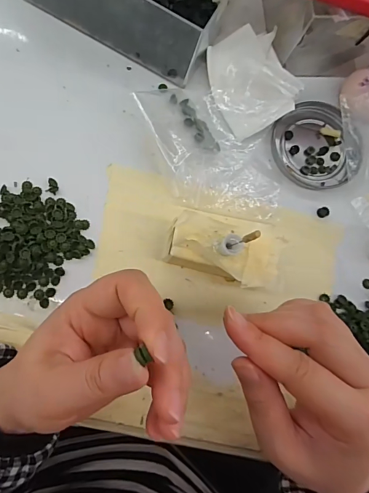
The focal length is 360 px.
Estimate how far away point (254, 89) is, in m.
0.303
